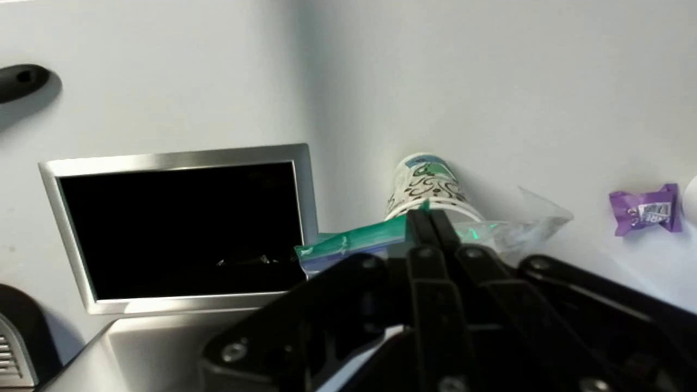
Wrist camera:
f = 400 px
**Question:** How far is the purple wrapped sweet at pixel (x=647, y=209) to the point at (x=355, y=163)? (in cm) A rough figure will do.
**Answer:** 29 centimetres.

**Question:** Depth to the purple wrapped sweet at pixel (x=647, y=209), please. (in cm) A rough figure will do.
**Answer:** 39 centimetres.

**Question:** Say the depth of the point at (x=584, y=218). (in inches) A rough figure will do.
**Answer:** 16 inches.

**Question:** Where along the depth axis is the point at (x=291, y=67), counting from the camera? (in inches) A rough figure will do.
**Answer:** 15 inches.

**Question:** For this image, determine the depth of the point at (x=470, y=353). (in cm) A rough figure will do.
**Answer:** 8 centimetres.

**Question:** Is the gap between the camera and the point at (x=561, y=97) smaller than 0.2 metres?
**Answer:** No.

